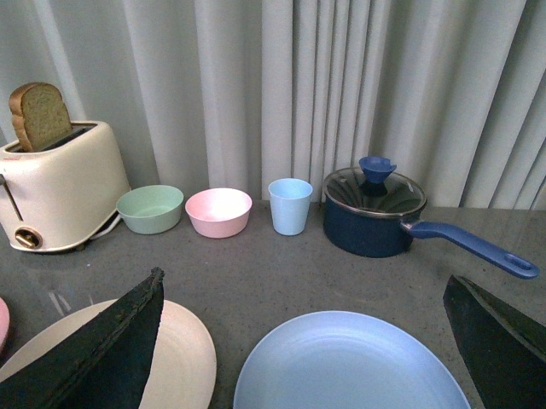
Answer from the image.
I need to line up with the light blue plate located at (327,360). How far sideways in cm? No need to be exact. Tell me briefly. Estimate: 5 cm to the right.
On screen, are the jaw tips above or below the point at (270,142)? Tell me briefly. The jaw tips appear below the point at (270,142) in the picture.
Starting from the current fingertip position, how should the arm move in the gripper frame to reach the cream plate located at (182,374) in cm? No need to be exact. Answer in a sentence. You'd move 10 cm to the left, 26 cm down and 14 cm forward.
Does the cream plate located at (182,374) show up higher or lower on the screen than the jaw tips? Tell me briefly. In the photo, the cream plate located at (182,374) appears lower than the jaw tips.
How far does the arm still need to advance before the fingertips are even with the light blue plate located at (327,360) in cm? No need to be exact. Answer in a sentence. The light blue plate located at (327,360) is 17 cm ahead.
